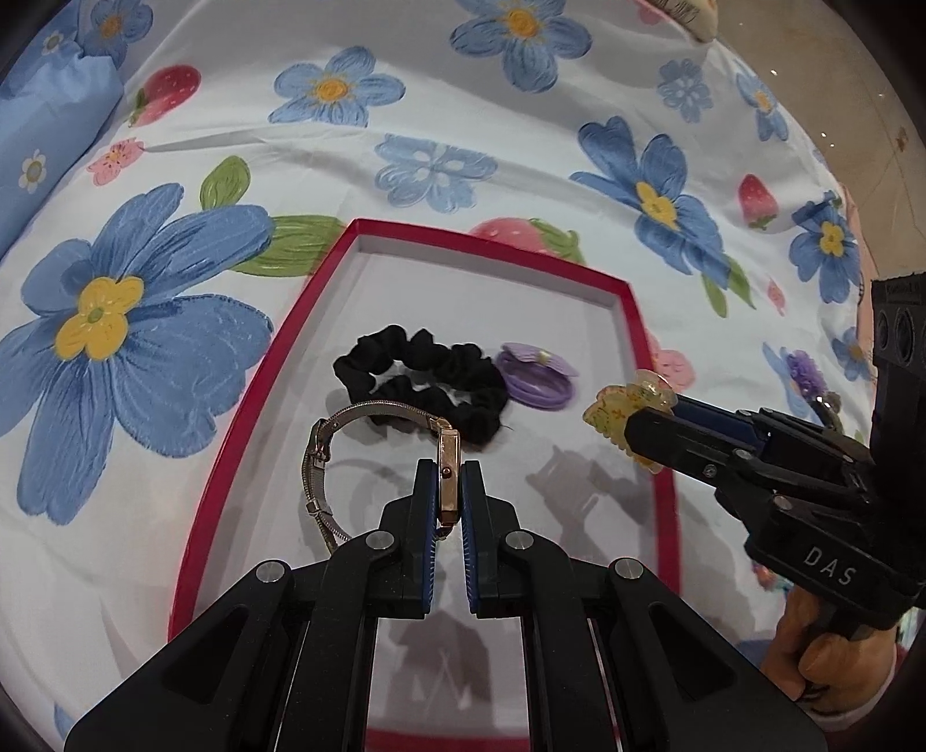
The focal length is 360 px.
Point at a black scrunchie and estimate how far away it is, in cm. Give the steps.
Pixel: (458, 367)
Edge pixels: (349, 352), (505, 404)
Span in pixels = √((505 - 349)² + (404 - 352)²) = 164 px
True span ≈ 8.5 cm
Distance = focal length · true span / span in pixels = 360 · 8.5 / 164 = 18.7 cm
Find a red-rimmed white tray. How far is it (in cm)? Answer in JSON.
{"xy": [448, 674], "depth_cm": 11.4}
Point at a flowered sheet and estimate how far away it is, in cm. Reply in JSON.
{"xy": [580, 131], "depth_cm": 34.9}
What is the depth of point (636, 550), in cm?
15.6
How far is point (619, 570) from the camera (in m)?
0.064
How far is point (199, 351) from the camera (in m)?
0.165
